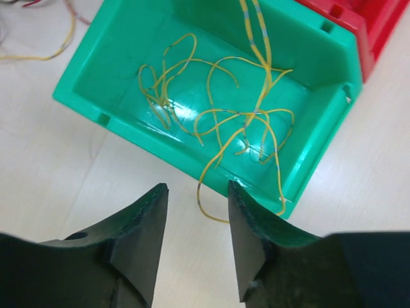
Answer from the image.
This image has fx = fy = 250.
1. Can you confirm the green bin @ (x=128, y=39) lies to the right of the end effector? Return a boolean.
false
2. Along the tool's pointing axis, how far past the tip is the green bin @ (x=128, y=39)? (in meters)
0.099
